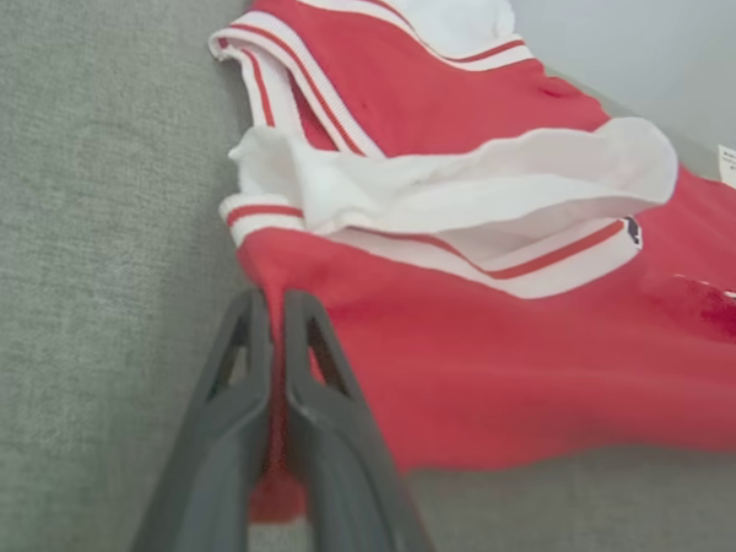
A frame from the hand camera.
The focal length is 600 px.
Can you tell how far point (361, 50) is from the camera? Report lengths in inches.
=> 9.5 in from the camera.
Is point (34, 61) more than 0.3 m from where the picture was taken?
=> no
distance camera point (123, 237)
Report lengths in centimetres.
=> It's roughly 13.5 cm from the lens.
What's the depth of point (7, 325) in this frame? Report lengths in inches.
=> Close to 4.3 in.
